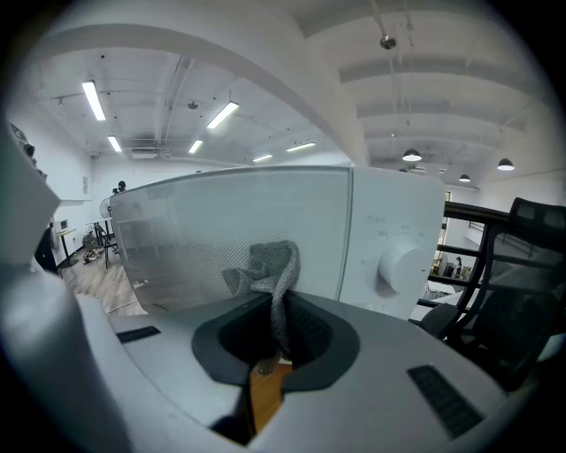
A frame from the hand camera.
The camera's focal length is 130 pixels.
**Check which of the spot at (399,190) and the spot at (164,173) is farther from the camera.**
The spot at (164,173)

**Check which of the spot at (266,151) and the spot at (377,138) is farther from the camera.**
The spot at (266,151)

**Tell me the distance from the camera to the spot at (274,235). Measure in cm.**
Approx. 10.8 centimeters

